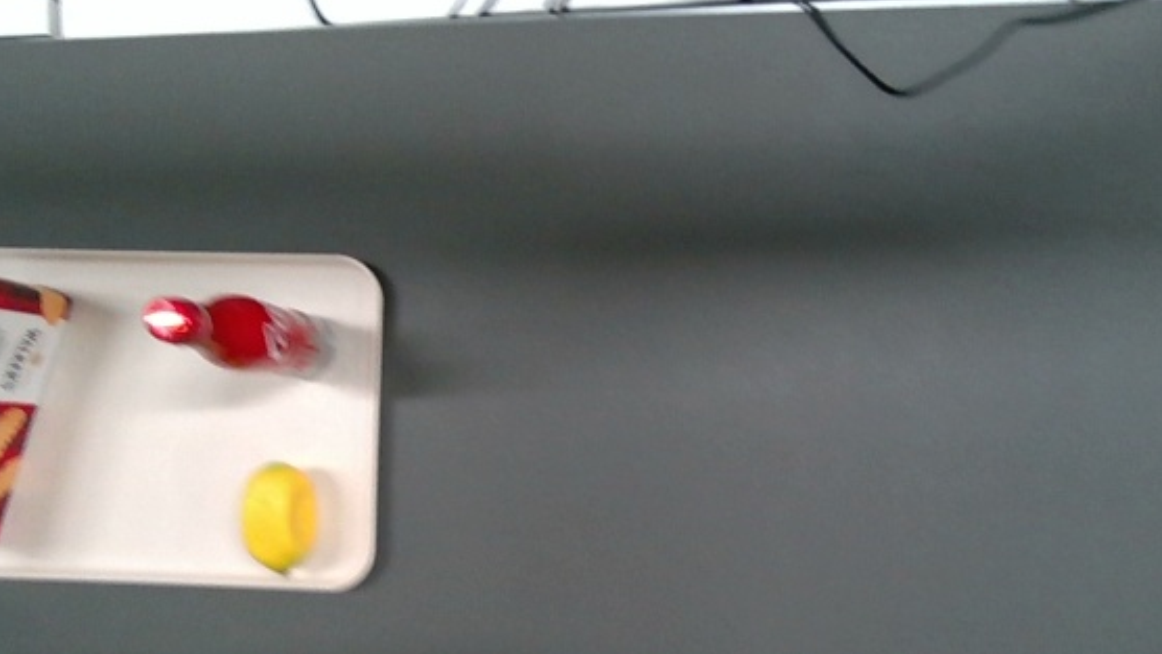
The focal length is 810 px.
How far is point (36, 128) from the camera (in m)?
0.672
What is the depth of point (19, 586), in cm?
65.5
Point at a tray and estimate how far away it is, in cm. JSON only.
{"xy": [149, 439], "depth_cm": 65.7}
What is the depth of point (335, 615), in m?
0.651
